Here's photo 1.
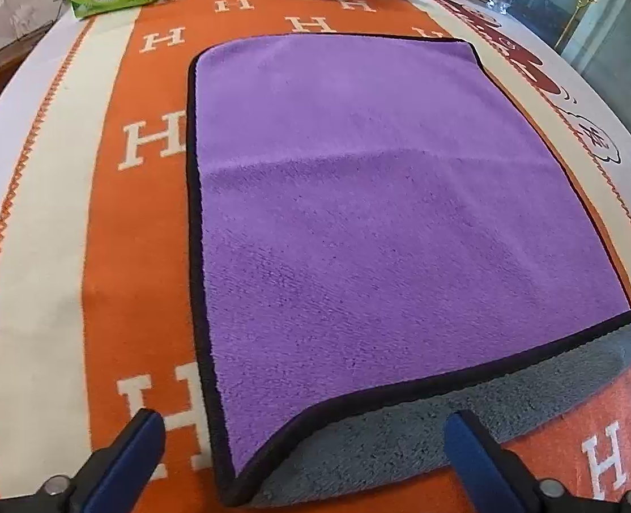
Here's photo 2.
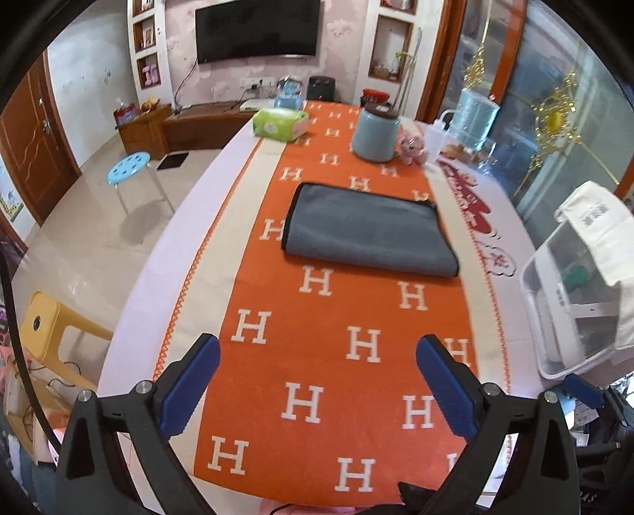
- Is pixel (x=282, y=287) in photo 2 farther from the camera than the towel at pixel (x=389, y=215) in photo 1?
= Yes
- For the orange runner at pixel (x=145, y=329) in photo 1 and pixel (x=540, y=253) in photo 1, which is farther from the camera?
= pixel (x=540, y=253) in photo 1
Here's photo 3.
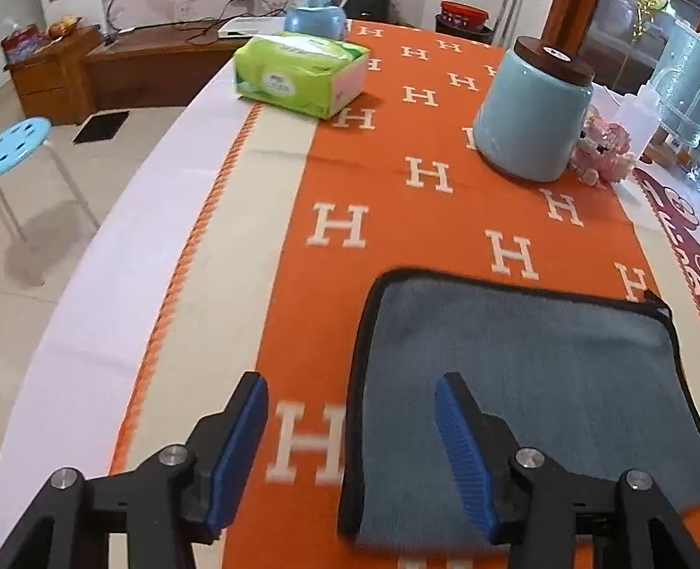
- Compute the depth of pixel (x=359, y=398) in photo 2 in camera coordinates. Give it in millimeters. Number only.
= 270
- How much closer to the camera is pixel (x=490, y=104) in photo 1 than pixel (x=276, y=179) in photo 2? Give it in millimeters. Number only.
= 234
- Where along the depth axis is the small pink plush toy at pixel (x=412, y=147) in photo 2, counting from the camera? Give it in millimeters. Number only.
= 567
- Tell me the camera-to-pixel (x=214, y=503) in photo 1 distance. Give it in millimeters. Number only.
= 111
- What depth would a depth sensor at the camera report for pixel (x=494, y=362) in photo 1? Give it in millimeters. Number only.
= 140
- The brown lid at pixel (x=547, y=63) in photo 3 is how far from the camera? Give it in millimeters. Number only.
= 291
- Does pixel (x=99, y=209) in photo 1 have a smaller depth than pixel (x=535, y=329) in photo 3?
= Yes
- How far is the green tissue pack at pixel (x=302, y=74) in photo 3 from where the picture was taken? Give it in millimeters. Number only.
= 375
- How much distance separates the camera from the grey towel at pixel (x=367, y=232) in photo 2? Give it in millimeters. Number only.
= 413
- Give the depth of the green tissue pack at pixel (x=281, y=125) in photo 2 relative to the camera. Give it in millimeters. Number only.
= 578
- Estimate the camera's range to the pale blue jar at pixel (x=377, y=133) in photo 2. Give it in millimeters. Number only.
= 516
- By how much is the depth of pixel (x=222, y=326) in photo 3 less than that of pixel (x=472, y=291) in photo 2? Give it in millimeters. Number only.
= 120
